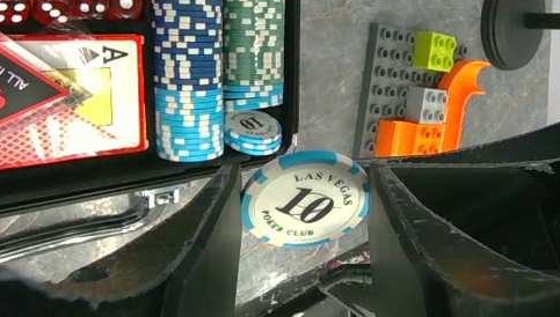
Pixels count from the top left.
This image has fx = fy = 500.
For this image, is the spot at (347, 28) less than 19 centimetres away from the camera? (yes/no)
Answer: no
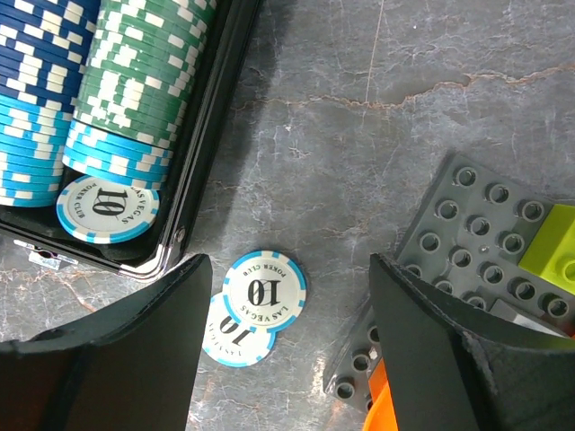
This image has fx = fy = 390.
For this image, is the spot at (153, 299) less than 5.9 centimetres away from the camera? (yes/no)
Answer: no
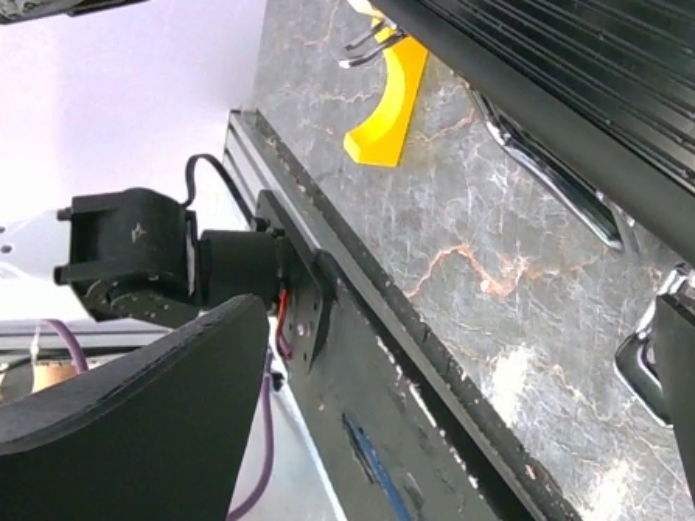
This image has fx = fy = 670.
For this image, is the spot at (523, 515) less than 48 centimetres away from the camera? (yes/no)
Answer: yes
